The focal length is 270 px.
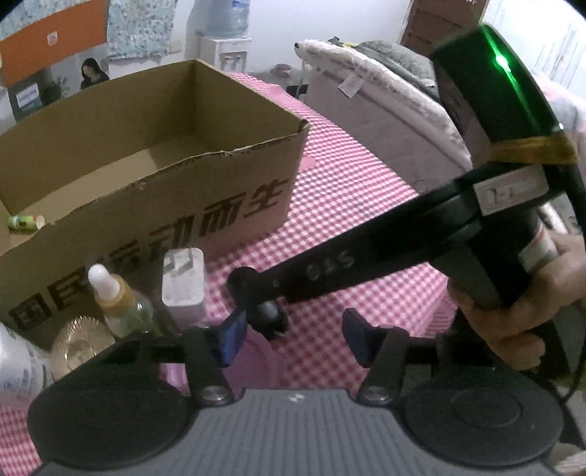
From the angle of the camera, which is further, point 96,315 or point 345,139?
point 345,139

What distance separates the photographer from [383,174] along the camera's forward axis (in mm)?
340

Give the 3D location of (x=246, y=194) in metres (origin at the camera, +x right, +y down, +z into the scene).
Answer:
(-0.034, -0.039, 0.181)

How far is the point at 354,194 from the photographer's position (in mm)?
303

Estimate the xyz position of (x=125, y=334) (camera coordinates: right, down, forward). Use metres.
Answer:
(-0.089, 0.043, 0.119)

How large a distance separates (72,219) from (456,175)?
602 millimetres

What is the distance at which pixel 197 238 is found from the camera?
0.182m

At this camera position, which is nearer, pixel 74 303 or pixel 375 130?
pixel 74 303

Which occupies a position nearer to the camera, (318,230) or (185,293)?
(185,293)

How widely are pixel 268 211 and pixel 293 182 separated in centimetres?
3.0

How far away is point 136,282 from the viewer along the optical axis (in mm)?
167

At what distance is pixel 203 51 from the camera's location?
1.296 meters

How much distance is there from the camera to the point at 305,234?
0.253 m

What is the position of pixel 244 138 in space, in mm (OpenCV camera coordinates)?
(-49, -106, 241)

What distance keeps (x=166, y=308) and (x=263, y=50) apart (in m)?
2.104

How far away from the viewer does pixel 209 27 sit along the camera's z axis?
117.7 centimetres

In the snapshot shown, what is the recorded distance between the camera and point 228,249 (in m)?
0.220

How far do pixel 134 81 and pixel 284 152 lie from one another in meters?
0.218

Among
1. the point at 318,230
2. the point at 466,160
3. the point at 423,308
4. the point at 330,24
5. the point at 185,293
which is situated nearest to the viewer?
the point at 185,293

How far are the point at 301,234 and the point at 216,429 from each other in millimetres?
213

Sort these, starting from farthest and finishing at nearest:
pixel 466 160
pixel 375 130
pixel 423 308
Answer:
pixel 375 130 → pixel 466 160 → pixel 423 308

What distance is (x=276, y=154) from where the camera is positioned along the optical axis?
169 millimetres

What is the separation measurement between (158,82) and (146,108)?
3.5cm
